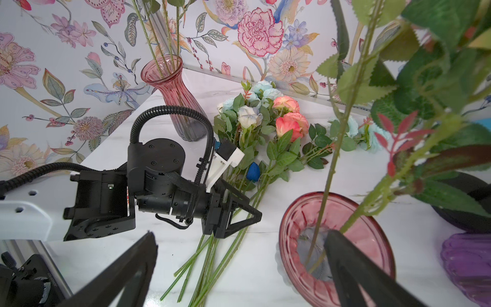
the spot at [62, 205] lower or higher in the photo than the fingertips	Higher
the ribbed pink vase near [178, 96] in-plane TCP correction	Left: 160 mm; up: 1 mm
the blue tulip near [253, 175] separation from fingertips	319 mm
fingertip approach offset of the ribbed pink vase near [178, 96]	378 mm
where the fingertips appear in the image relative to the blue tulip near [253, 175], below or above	Below
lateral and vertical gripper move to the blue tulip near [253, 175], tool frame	Right: 29 mm; down: 153 mm
